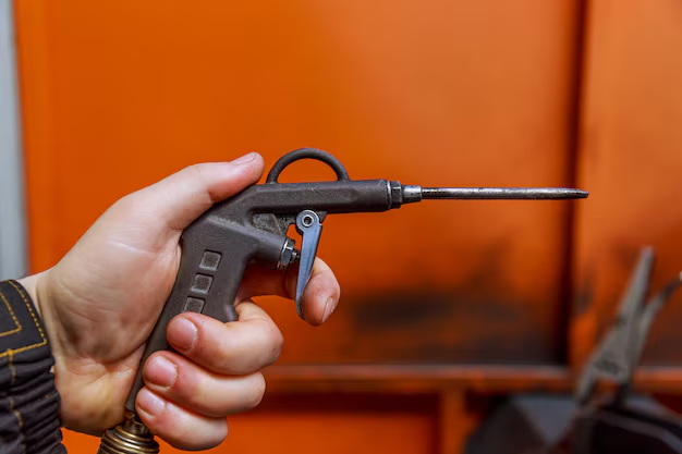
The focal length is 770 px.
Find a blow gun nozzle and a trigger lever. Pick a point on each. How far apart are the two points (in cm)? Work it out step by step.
Blow gun nozzle: at (489, 193), depth ~ 39.9 cm
Trigger lever: at (306, 249), depth ~ 40.7 cm
Gap in the image plane ~ 10.0 cm
Depth gap = 40.7 - 39.9 = 0.8 cm
Straight-line distance = sqrt(gap in the image plane**2 + depth gap**2) = sqrt(10.0**2 + 0.8**2) = 10.0 cm
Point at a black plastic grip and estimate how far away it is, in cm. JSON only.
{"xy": [210, 277], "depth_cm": 41.3}
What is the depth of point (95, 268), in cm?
42.8
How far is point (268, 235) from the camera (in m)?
0.409
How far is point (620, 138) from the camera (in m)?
0.618
